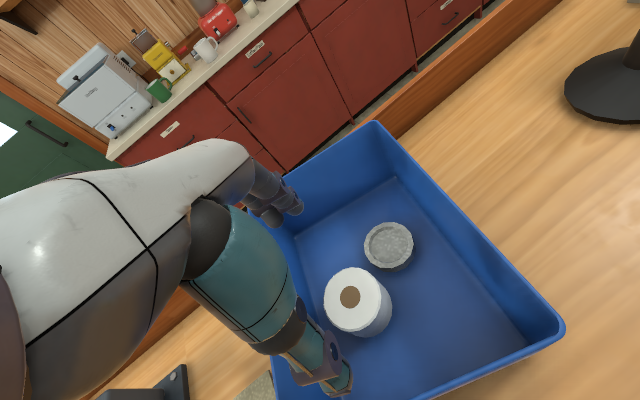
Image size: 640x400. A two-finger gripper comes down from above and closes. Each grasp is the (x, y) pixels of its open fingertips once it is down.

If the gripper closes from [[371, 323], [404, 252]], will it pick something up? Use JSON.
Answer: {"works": false, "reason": "finger_hits_object"}

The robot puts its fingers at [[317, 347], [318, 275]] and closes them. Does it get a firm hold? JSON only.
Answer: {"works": false, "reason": "misses"}

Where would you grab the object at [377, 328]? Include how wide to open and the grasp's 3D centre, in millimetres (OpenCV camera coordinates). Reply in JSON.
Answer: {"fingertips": [[340, 339], [379, 270]], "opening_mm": 90, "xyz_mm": [48, 122, 303]}

